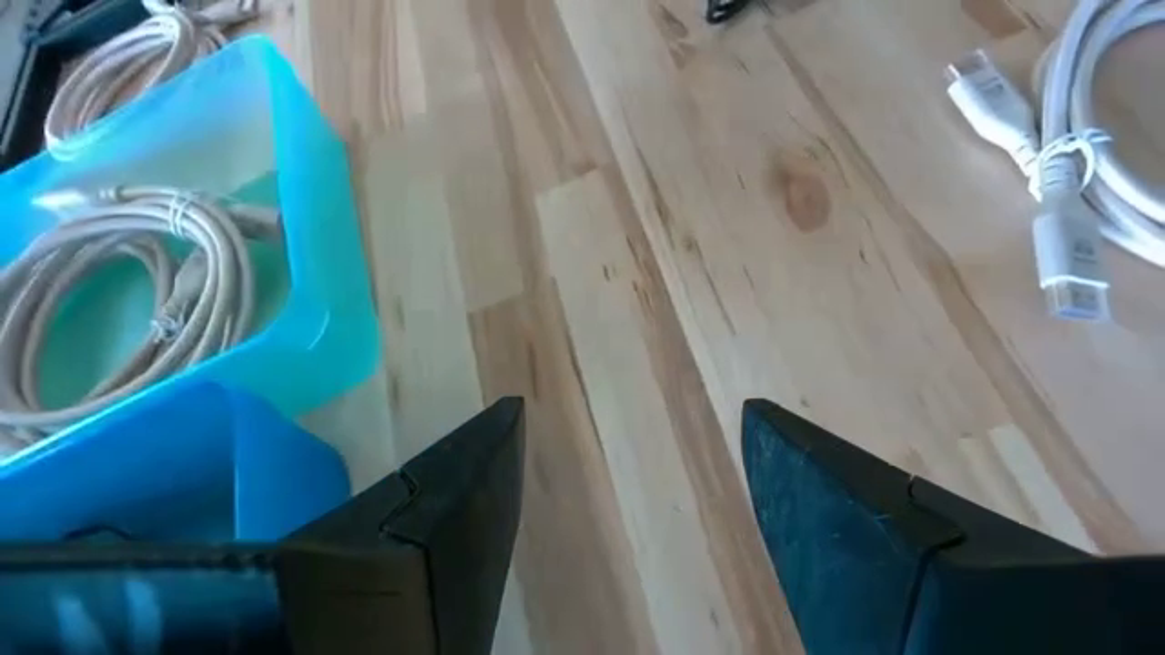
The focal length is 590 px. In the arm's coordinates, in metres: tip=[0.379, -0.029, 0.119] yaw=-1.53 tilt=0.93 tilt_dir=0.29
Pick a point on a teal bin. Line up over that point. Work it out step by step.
Teal bin: pixel (224, 135)
Where the gripper would land: (722, 549)
Error right in the image ≈ -0.242 m
Error up in the image ≈ 0.227 m
Image right, in the arm's axes = (cos(yaw), sin(yaw)) = (cos(-1.53), sin(-1.53)) = (0.041, -0.999)
Image up, in the arm's axes = (-sin(yaw), cos(yaw)) = (0.999, 0.041)
Move = error right · image right + error up · image up = -0.242 · (0.041, -0.999) + 0.227 · (0.999, 0.041) = (0.217, 0.251) m
Goal = tip + move = (0.379, -0.029) + (0.217, 0.251) = (0.596, 0.222) m
Distance to move = √(0.217² + 0.251²) = 0.332 m
Lined up before the move (within 0.02 m)? 0.332 ≥ 0.02, so no
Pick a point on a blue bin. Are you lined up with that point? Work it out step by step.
Blue bin: pixel (195, 470)
Where the gripper would land: (722, 549)
Error right in the image ≈ -0.213 m
Error up in the image ≈ 0.039 m
Image right, in the arm's axes = (cos(yaw), sin(yaw)) = (cos(-1.53), sin(-1.53)) = (0.041, -0.999)
Image up, in the arm's axes = (-sin(yaw), cos(yaw)) = (0.999, 0.041)
Move = error right · image right + error up · image up = -0.213 · (0.041, -0.999) + 0.039 · (0.999, 0.041) = (0.030, 0.214) m
Goal = tip + move = (0.379, -0.029) + (0.030, 0.214) = (0.409, 0.185) m
Distance to move = √(0.030² + 0.214²) = 0.216 m
Lined up (within 0.02 m)? 0.216 ≥ 0.02, so no
